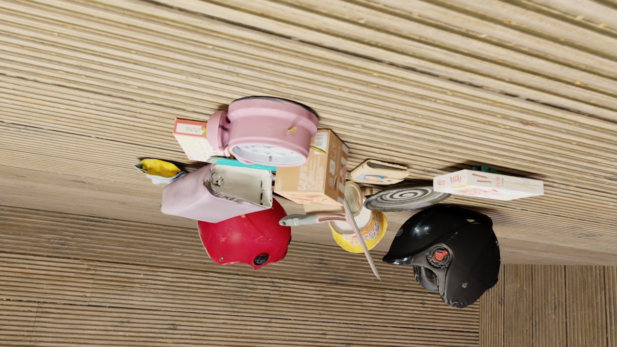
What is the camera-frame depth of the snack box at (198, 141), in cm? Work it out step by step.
Edges: (175, 119), (229, 155)
Real size across the view: about 10.4 cm
Apparent size = sqrt((229 - 175)^2 + (155 - 119)^2) = 65 px
Focal length: about 440 px
Distance = focal length * real size / apparent size = 440 * 10.4 / 65 = 70.4 cm
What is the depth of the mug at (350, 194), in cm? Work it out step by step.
Edges: (303, 204), (362, 207)
Real size across the view: about 13.0 cm
Apparent size = sqrt((362 - 303)^2 + (207 - 204)^2) = 59 px
Distance = focal length * real size / apparent size = 440 * 13.0 / 59 = 96.9 cm
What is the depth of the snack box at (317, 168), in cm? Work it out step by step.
Edges: (318, 129), (318, 204)
Real size across the view: about 11.2 cm
Apparent size = 204 - 129 = 75 px
Distance = focal length * real size / apparent size = 440 * 11.2 / 75 = 65.7 cm
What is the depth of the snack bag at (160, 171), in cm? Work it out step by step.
Edges: (134, 164), (180, 177)
Real size across the view: about 10.7 cm
Apparent size = sqrt((180 - 134)^2 + (177 - 164)^2) = 48 px
Distance = focal length * real size / apparent size = 440 * 10.7 / 48 = 98.1 cm
